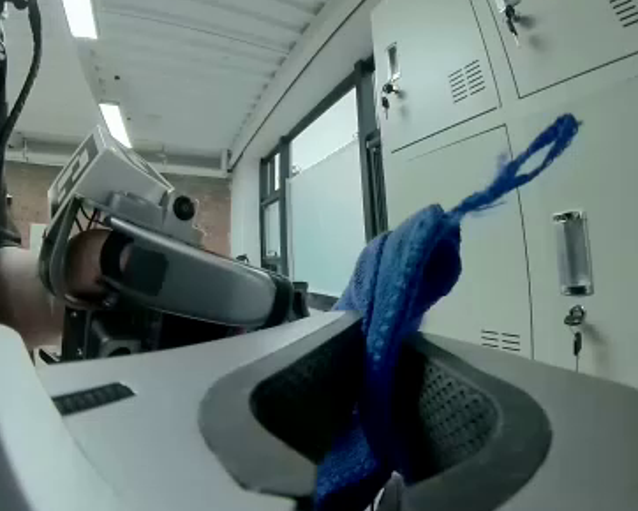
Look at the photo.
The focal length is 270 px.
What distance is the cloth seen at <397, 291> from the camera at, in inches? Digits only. 3.7
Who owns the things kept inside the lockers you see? I can't tell from the photo.
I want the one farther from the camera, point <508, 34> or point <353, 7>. point <353, 7>
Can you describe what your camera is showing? A blue knitted cloth with a loop hangs over a pale surface with a dark opening, with a grey device at the left and light-coloured lockers and windows behind.
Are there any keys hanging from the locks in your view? Yes, there are.
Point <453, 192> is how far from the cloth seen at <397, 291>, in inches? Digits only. 15.1
